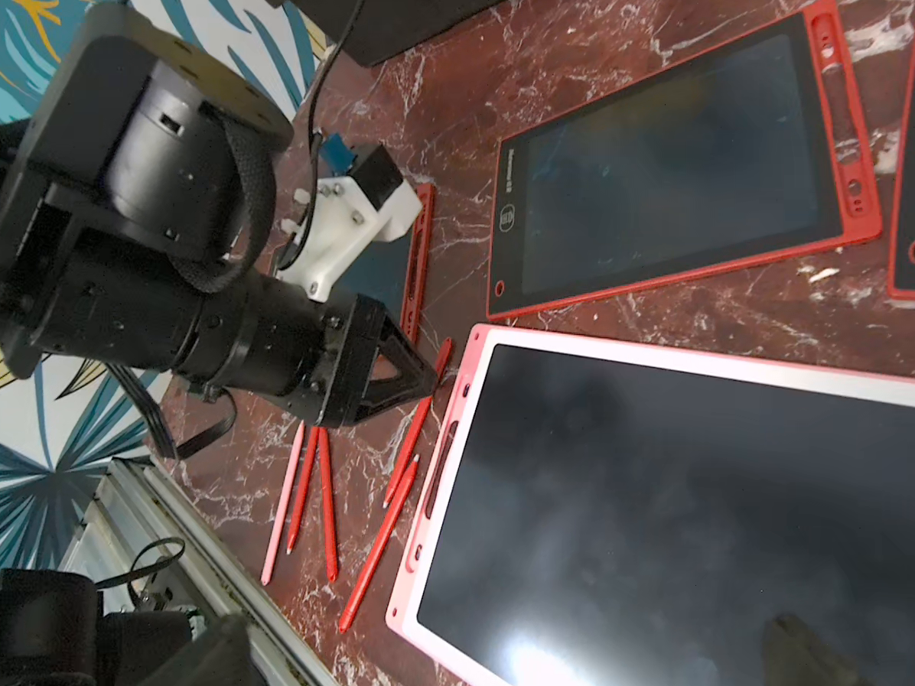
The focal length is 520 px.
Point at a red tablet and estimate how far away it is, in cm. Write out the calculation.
Position in the image: (711, 170)
Edges: (496, 199), (862, 116)
Size in pixels = sqrt((862 - 496)^2 + (199 - 116)^2) = 375 px
Actual size: about 22.2 cm
Distance = focal length * actual size / size in pixels = 520 * 22.2 / 375 = 30.8 cm
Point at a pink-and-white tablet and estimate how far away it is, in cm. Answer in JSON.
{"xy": [660, 495], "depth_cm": 25.4}
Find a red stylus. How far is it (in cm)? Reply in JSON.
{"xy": [328, 508], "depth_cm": 38.2}
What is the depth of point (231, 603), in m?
0.414
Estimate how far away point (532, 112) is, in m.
0.398
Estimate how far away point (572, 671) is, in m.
0.251
